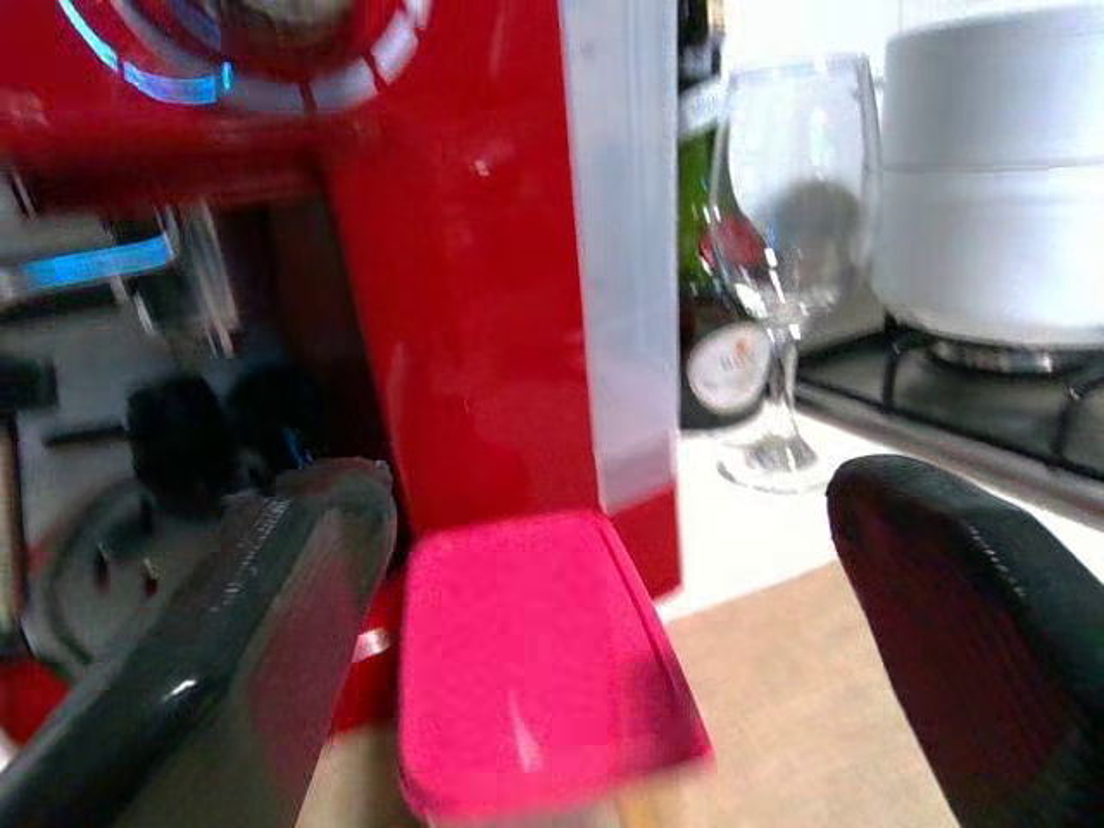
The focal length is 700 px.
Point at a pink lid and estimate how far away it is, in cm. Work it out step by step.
Position in the image: (537, 656)
Edges: (399, 686), (674, 649)
Apparent size = √((674 − 399)² + (686 − 649)²) = 277 px
Actual size ≈ 6.7 cm
Depth = focal length × actual size ÷ apparent size = 700 × 6.7 ÷ 277 = 16.9 cm
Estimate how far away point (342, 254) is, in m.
0.195
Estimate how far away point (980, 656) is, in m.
0.067
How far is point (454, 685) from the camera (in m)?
0.165
